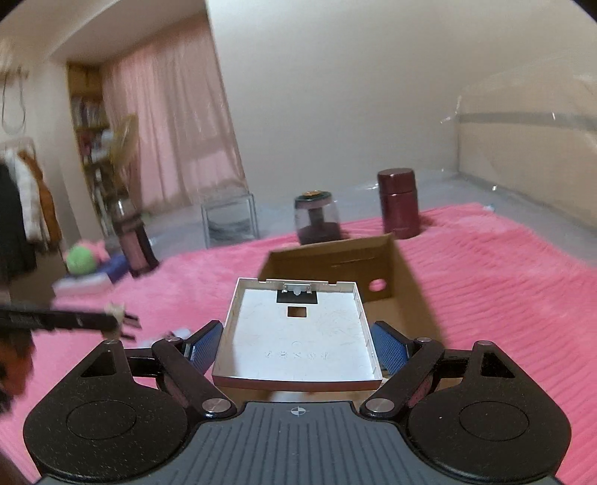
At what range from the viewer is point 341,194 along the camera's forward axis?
136.7cm

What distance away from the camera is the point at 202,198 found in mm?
2295

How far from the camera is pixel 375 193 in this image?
124.1 centimetres

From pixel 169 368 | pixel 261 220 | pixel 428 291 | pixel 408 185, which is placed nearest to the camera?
pixel 169 368

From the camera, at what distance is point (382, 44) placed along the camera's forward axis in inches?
44.68

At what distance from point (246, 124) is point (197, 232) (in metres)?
0.638

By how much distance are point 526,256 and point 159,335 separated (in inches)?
33.43

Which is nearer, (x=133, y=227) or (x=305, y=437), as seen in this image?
(x=305, y=437)

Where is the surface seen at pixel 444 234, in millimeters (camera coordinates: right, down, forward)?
(393, -63, 679)

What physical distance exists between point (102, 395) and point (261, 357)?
88 mm

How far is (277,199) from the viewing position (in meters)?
1.506

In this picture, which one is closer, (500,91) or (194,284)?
(194,284)

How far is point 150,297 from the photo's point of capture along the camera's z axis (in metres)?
0.729

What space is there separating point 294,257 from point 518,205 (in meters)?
0.891

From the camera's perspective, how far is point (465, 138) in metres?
1.231

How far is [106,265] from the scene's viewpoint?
0.943m

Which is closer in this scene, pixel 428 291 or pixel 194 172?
pixel 428 291

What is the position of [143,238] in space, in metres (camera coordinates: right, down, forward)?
(-0.552, -0.070, 0.887)

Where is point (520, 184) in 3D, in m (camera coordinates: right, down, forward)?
(0.902, -0.298, 0.839)

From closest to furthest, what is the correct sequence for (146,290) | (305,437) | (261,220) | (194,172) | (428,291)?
(305,437), (428,291), (146,290), (261,220), (194,172)

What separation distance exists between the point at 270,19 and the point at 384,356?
1.681 metres

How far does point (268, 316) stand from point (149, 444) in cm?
12.1

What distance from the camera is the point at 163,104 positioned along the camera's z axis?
77.15 inches
